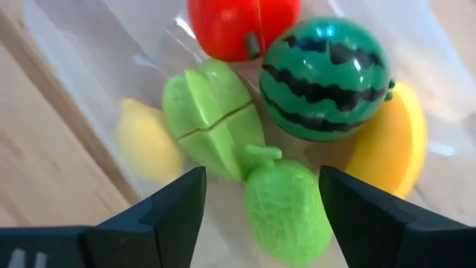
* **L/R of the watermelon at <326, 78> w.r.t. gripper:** right
